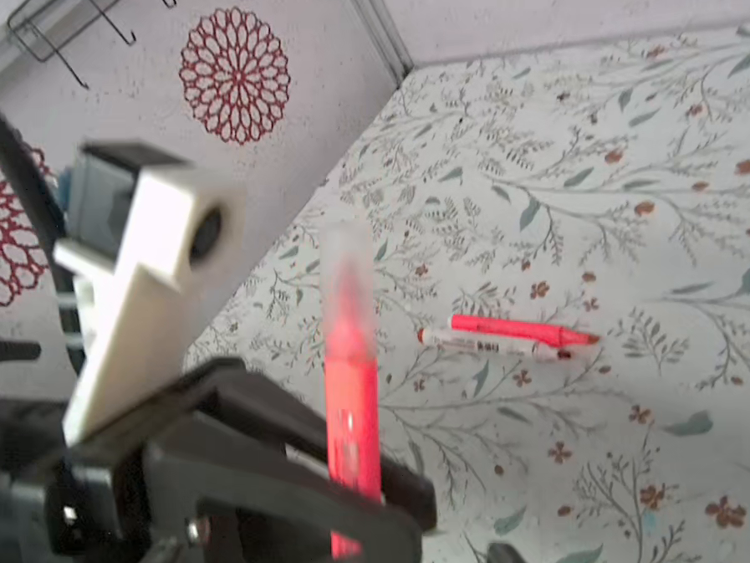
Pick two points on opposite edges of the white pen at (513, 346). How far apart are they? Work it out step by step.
Real size ≈ 12.7 cm
Edges: (417, 335), (570, 354)
Size in pixels = √((570 - 417)² + (354 - 335)²) = 154 px
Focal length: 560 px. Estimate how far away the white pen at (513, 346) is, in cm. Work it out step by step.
Distance from the camera = focal length · real size / size in pixels = 560 · 12.7 / 154 = 46.2 cm
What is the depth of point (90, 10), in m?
0.633
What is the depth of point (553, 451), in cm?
37.4
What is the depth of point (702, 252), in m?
0.406
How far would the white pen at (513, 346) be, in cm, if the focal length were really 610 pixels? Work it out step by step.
Distance from the camera = focal length · real size / size in pixels = 610 · 12.7 / 154 = 50.3 cm
